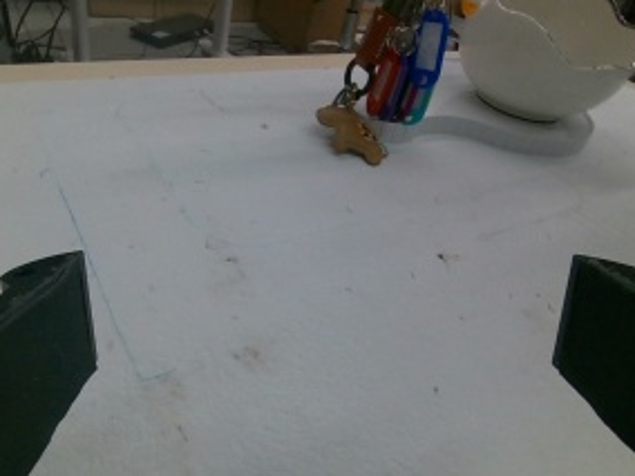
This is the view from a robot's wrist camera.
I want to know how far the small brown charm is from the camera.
about 0.335 m
